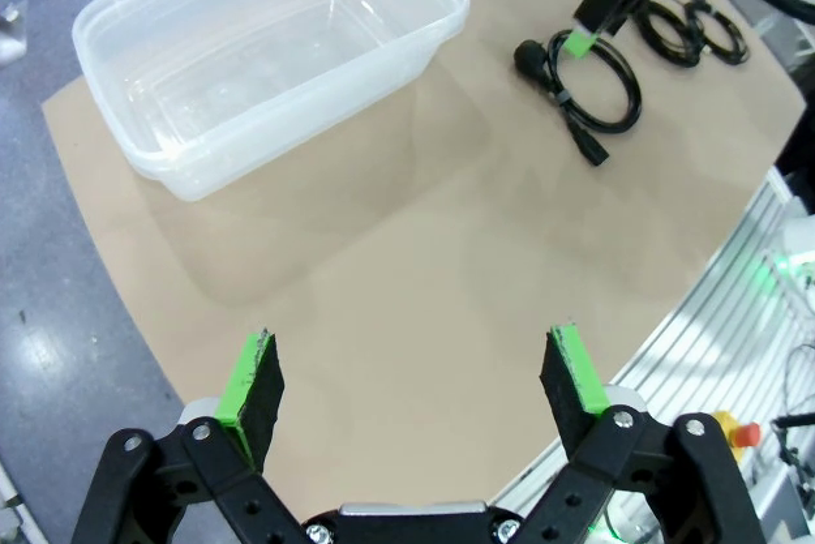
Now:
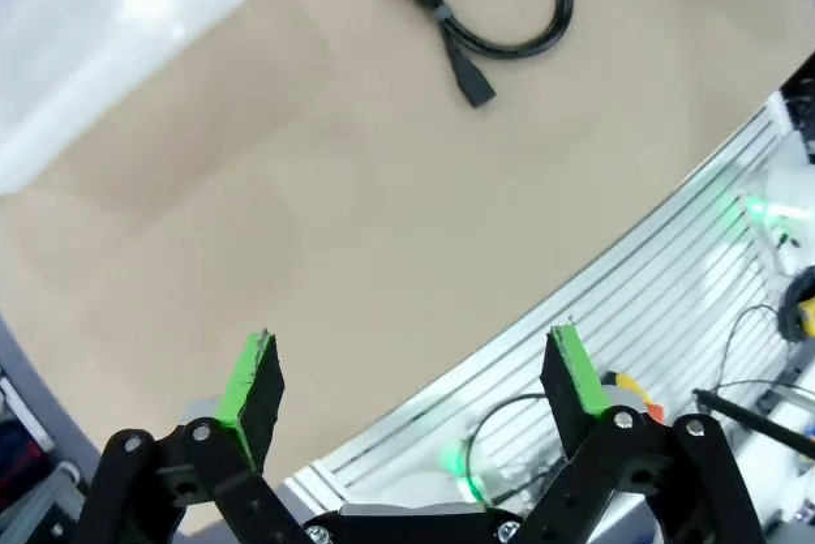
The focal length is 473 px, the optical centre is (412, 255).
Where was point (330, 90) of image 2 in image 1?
[492, 149]
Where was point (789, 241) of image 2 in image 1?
[813, 284]
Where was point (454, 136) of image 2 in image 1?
[584, 187]
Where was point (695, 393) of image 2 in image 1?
[773, 424]
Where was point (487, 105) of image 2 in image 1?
[602, 165]
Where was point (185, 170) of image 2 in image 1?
[379, 201]
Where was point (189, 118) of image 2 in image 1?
[380, 160]
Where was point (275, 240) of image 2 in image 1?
[463, 264]
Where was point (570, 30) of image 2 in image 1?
[640, 115]
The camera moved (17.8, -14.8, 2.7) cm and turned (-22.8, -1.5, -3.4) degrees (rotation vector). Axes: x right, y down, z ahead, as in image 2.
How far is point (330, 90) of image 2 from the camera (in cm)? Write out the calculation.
In image 1: (492, 149)
Lens distortion: too large to triangulate
Estimated depth: about 37.9 cm
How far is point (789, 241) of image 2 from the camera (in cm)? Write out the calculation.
In image 1: (813, 284)
Lens distortion: too large to triangulate
Estimated depth: about 63.9 cm
